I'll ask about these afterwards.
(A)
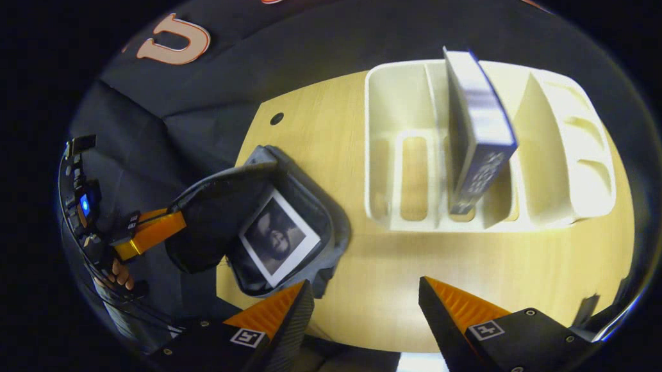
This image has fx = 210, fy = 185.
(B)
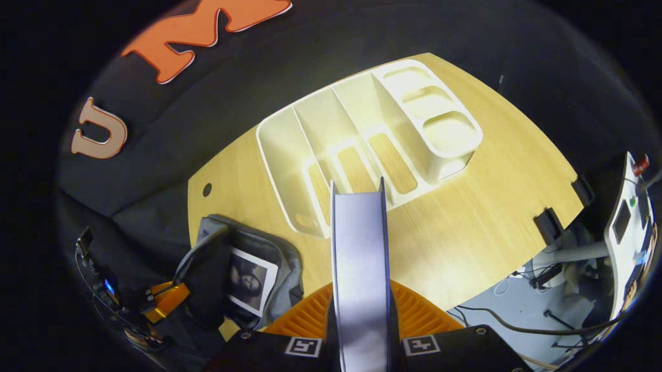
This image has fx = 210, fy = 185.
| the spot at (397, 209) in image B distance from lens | 38.4 centimeters |
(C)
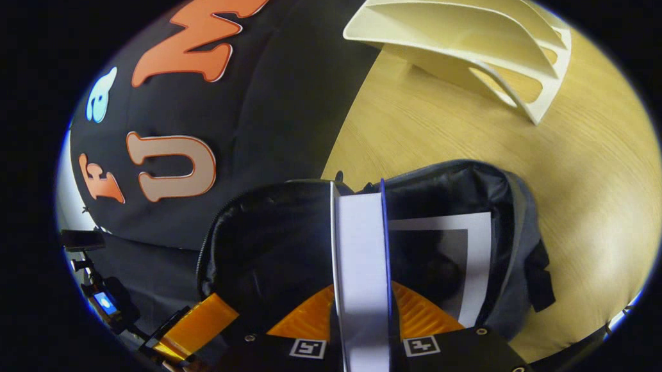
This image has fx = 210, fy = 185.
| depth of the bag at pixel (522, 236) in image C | 12.3 centimeters |
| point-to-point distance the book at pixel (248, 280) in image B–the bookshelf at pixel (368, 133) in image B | 49.2 centimeters |
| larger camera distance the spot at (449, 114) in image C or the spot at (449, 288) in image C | the spot at (449, 114) in image C |
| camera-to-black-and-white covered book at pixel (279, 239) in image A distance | 39.2 centimeters |
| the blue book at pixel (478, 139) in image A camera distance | 9.9 centimeters |
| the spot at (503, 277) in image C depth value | 12.1 centimeters |
